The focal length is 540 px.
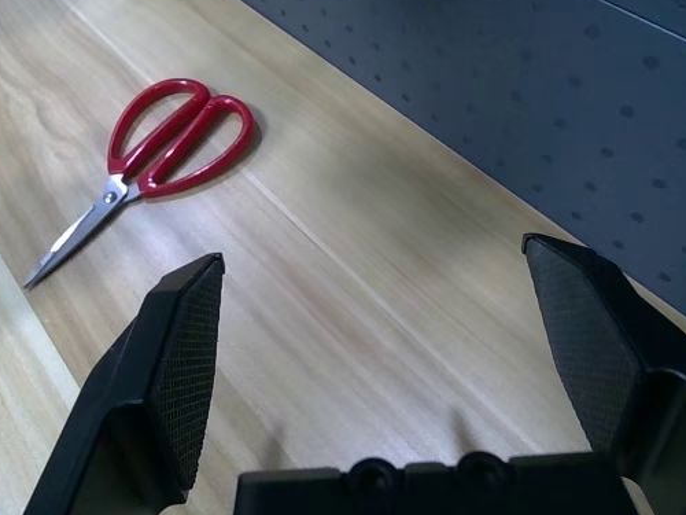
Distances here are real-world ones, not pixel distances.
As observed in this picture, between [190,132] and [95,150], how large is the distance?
6.0cm

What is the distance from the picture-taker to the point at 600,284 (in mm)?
97

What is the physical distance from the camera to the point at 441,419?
0.776ft

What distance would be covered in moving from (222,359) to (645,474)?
196 millimetres

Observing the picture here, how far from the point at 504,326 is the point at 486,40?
130mm

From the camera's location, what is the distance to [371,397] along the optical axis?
242 millimetres

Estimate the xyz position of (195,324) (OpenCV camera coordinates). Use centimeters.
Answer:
(-2.9, 1.3, 10.7)

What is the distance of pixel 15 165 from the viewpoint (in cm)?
32.2

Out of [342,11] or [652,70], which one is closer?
[652,70]

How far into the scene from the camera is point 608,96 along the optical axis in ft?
0.66

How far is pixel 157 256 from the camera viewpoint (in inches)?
11.18

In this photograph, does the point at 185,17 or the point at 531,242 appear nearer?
the point at 531,242

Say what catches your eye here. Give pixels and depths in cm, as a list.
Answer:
- red-handled scissors [148,170]: 30.5 cm

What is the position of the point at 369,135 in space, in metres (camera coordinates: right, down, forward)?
(0.016, -0.072, 0.314)

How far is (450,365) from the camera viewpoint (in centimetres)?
24.8

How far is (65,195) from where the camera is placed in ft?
1.01

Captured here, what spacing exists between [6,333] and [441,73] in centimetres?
25.3

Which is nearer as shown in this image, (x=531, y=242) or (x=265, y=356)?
(x=531, y=242)
